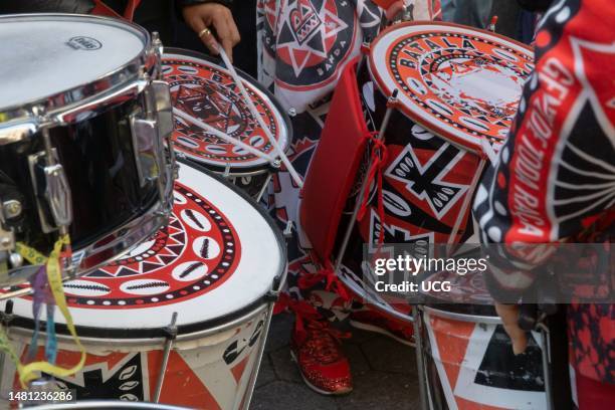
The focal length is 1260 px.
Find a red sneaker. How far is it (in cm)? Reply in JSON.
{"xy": [322, 358], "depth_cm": 288.9}
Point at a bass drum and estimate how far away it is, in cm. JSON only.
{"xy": [431, 137], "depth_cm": 243.4}
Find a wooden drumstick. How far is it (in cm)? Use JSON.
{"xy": [259, 118], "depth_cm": 276.6}
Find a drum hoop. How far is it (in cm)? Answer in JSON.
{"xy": [144, 334], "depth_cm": 199.8}
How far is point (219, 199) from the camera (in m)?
2.33
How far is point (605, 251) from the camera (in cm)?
176.1
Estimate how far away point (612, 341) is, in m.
1.73
